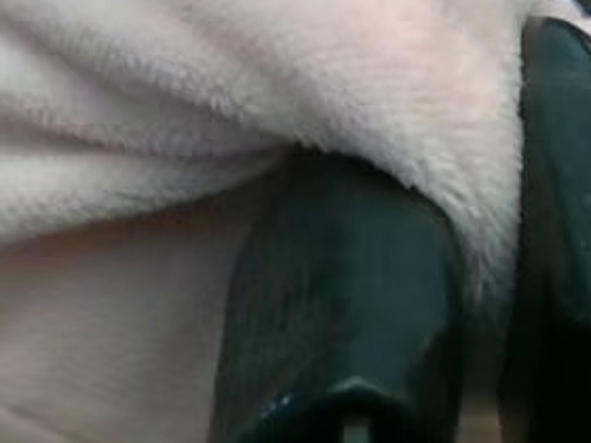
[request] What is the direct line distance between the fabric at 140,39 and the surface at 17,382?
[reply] My estimate is 3.8 cm.
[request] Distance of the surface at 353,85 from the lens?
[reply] I'd say 6.1 cm.
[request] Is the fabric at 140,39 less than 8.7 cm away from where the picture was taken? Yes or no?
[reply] yes
